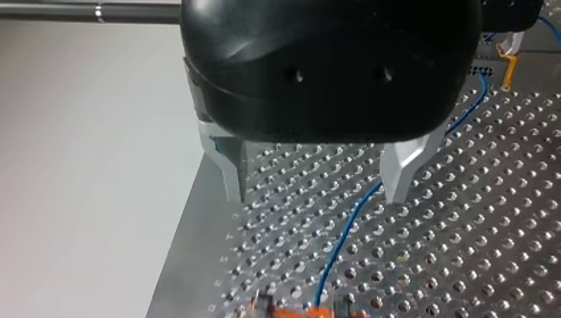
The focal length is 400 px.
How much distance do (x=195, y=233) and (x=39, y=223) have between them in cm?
15.0

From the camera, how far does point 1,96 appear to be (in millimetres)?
485

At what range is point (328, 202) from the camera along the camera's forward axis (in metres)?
0.36

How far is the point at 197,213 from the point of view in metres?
0.36

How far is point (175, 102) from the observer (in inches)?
17.80

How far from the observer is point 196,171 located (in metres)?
0.39

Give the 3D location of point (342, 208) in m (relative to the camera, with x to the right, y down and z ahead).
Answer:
(0.051, 0.036, 0.351)

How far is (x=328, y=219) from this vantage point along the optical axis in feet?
1.13

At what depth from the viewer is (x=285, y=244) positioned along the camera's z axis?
0.34 m

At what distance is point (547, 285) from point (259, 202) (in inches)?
9.15

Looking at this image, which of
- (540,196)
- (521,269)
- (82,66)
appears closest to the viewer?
(521,269)

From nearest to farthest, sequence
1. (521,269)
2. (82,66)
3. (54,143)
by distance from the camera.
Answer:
(521,269)
(54,143)
(82,66)

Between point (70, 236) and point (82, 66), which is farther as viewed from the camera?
point (82, 66)

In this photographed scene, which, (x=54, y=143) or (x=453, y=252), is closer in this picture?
(x=453, y=252)

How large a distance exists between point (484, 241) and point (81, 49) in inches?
20.37

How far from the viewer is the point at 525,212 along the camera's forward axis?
1.093 ft

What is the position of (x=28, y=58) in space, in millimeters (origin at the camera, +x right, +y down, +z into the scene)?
(-333, -142, 527)

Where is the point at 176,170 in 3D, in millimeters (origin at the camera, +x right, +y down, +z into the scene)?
(-105, 2, 394)

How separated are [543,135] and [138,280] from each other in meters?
0.38

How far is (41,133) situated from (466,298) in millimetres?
445

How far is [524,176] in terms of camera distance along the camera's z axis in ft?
1.16

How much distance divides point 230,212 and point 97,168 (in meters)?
0.15

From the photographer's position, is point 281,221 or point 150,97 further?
point 150,97
